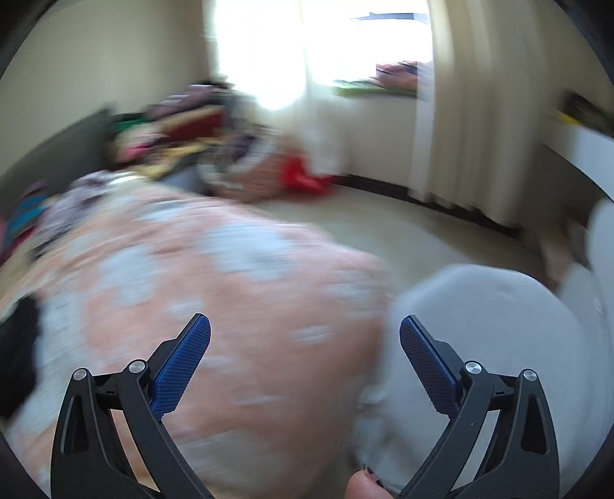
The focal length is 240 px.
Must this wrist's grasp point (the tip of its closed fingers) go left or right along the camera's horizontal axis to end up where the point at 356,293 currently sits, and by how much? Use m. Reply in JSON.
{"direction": "right", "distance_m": 0.049}

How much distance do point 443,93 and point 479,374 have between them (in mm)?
1144

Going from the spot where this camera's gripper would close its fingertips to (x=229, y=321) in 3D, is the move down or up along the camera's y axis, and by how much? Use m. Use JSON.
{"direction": "down", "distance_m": 0.026}

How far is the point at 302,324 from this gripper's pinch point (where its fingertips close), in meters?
0.070

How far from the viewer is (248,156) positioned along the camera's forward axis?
1335 mm

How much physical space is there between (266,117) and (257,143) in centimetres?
40.5

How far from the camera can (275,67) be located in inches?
49.75

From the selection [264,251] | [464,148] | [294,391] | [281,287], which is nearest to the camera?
[294,391]

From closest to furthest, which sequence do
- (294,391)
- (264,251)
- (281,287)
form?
1. (294,391)
2. (281,287)
3. (264,251)

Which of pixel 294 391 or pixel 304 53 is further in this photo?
pixel 304 53

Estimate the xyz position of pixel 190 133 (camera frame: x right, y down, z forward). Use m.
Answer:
(-0.843, -0.874, 1.423)

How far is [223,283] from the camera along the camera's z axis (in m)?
0.234

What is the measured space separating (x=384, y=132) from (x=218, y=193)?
1010 millimetres

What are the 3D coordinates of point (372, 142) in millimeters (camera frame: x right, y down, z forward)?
(398, -648, 1253)

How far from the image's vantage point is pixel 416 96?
3.031 feet

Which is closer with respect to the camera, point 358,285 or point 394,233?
point 358,285

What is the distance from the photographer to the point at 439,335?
19.9 cm

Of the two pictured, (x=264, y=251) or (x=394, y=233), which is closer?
(x=264, y=251)

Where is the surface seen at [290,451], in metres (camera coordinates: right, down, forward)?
(-0.012, 0.162, 0.140)

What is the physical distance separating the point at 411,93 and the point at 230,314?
1302mm

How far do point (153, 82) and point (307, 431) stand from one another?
279.1 cm

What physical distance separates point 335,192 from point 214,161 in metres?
0.794

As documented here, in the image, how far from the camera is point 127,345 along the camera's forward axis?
6.68 inches

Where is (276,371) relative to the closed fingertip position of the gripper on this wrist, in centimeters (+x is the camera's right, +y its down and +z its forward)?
(-2.3, 5.7, 3.7)

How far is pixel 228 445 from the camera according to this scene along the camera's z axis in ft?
0.407

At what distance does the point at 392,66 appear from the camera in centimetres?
90.4

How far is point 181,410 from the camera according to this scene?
12.9 centimetres
